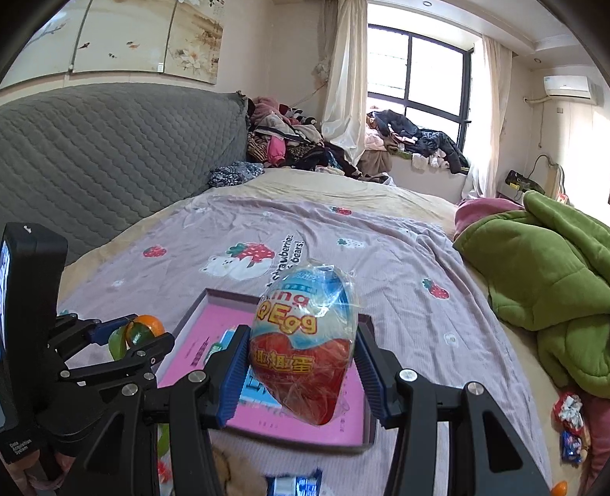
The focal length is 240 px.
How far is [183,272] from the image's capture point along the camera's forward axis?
0.48 metres

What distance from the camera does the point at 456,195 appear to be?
2414mm

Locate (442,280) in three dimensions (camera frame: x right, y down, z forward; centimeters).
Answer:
(34.5, 7.5, 52.4)

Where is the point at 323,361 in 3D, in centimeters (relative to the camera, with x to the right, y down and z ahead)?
(0.7, 4.3, 8.4)

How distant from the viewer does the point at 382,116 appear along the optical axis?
2.51 m

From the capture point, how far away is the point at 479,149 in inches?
81.66

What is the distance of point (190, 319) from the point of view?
0.35 m

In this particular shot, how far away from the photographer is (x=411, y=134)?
245.1cm

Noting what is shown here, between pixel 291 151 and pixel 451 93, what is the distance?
105.18 inches

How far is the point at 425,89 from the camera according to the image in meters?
2.45

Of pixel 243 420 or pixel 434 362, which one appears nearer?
pixel 243 420

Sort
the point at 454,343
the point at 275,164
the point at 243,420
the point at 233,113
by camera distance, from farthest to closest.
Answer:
the point at 275,164 → the point at 233,113 → the point at 454,343 → the point at 243,420

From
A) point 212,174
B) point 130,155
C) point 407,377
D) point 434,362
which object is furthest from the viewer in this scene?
point 212,174

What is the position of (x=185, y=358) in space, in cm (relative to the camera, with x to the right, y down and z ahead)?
(-18.2, 16.3, 30.1)

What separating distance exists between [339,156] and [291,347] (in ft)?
7.26

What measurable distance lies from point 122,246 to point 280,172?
44.85 inches

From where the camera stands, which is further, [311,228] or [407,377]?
[311,228]

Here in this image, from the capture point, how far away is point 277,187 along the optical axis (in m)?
1.17

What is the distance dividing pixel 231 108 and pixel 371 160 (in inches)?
61.80

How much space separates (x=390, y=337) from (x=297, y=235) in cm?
38.9

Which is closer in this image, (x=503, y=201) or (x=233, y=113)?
(x=503, y=201)

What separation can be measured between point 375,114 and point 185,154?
2362 mm

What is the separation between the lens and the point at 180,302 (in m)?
0.40
